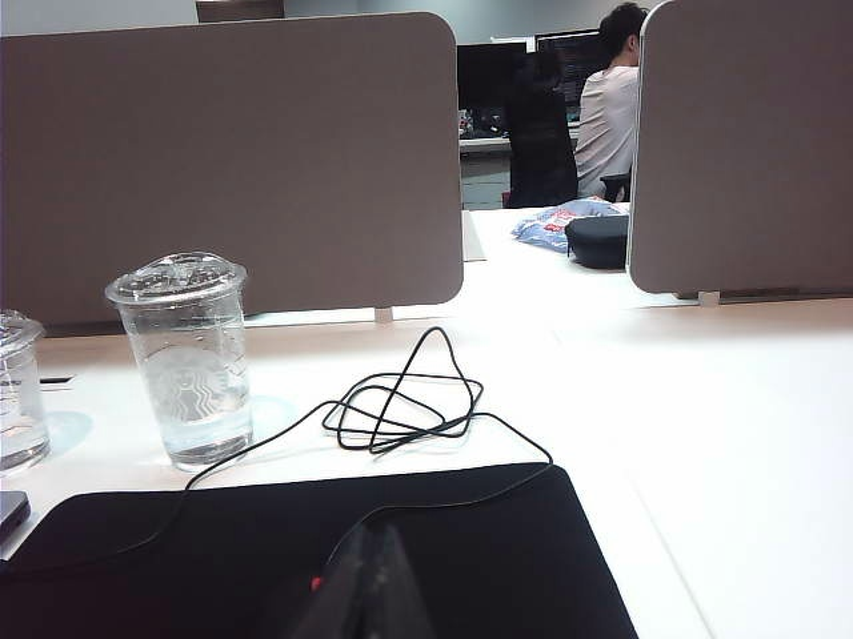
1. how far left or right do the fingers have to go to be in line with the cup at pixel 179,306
Left: 6.8 inches
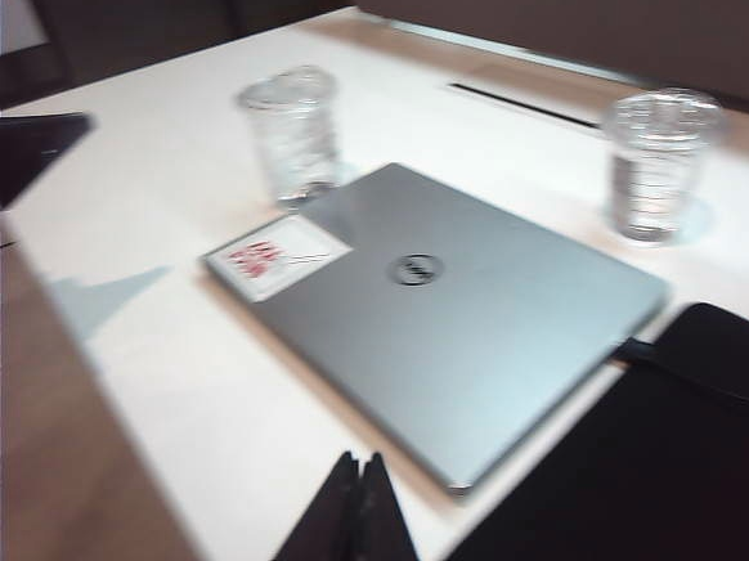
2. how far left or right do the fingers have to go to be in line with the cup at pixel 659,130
Right: 7.3 inches
